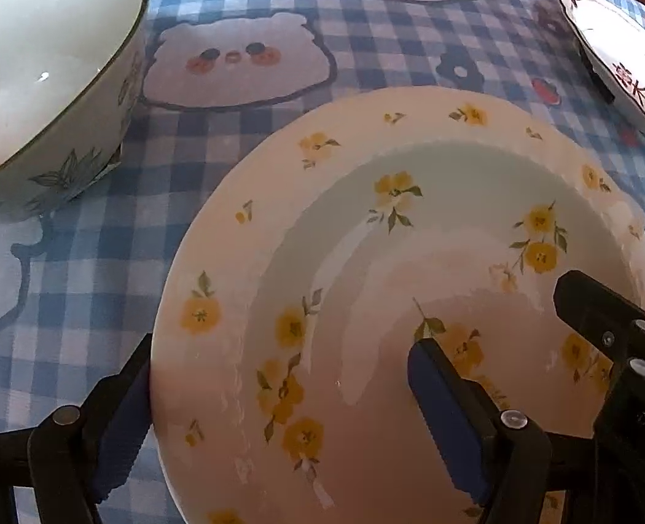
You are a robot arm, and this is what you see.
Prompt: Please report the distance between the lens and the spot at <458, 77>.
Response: 186 mm

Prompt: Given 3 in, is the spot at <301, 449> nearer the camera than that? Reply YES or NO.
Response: NO

